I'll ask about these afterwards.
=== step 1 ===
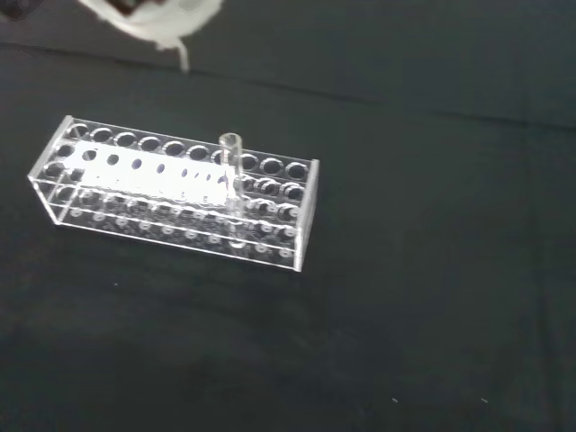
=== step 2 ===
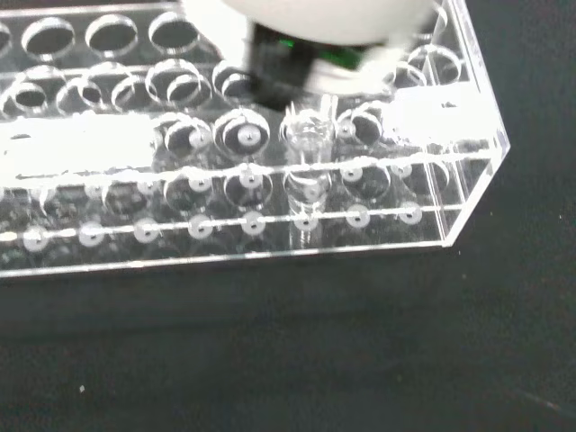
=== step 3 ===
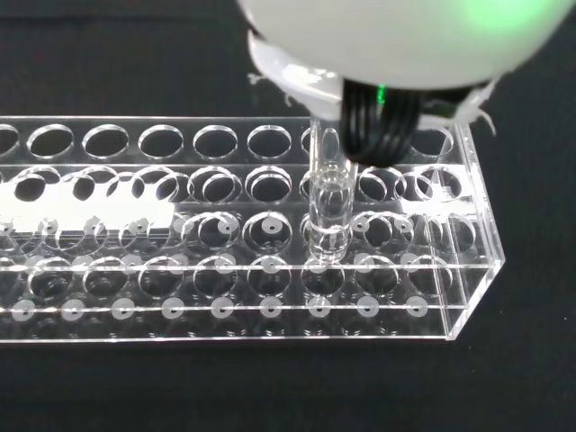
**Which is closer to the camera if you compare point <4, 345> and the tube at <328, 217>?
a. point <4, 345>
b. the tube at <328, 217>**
b

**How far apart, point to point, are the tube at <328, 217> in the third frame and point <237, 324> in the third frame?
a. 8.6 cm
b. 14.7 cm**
a

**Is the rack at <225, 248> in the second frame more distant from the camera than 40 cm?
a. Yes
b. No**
b

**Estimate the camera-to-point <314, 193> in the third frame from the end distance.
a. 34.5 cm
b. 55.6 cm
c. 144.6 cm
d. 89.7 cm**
b

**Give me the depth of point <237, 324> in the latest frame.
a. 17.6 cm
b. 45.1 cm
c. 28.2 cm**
c

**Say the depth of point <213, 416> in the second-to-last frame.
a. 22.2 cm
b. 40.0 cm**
a

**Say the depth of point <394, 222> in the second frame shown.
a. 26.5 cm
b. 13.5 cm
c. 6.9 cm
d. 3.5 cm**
a

